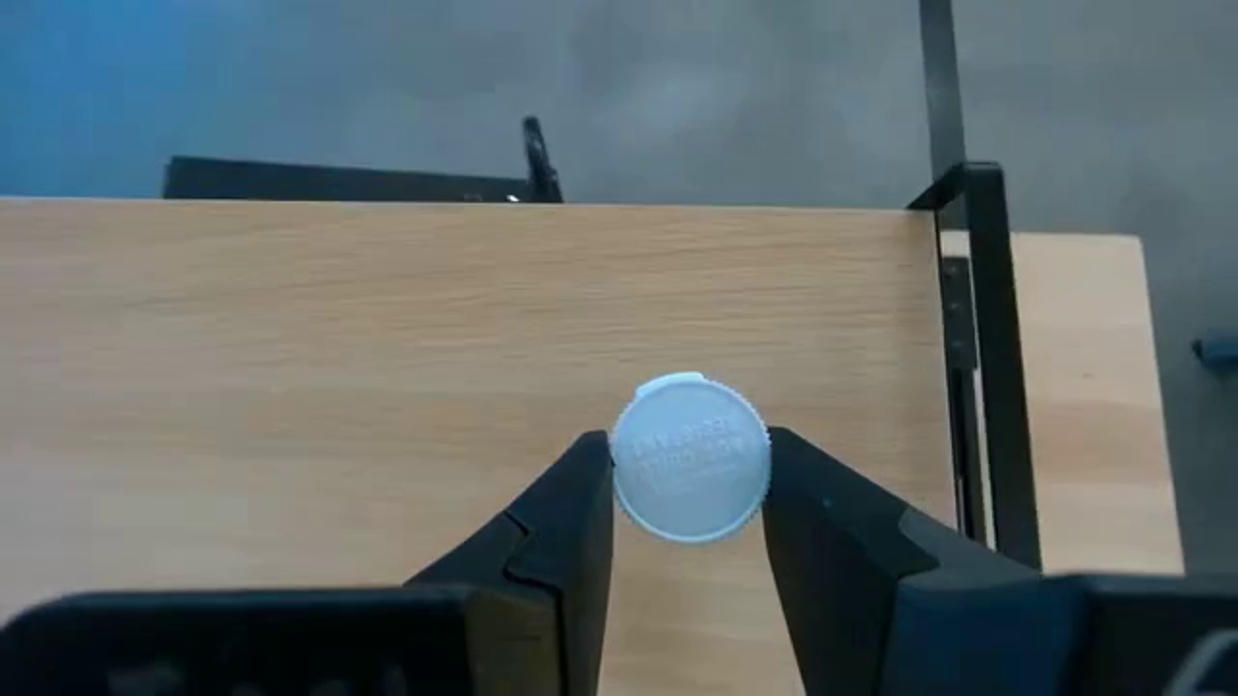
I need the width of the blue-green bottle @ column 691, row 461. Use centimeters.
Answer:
The blue-green bottle @ column 691, row 461: about 2.4 centimeters.
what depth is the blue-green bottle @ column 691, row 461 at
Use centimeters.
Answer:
Its depth is about 9.6 centimeters.
